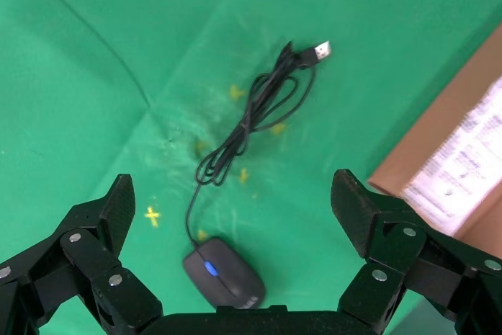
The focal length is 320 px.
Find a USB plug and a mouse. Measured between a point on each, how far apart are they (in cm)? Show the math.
USB plug: at (320, 50), depth ≈ 29.6 cm
Mouse: at (224, 272), depth ≈ 34.9 cm
Difference in the image plane ≈ 24.5 cm
Depth difference = 34.9 - 29.6 = 5.3 cm
Distance = sqrt(difference in the image plane^2 + depth difference^2) = sqrt(24.5^2 + 5.3^2) = 25.1 cm
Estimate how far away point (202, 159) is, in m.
0.319
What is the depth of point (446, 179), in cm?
33.9
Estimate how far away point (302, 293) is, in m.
0.398
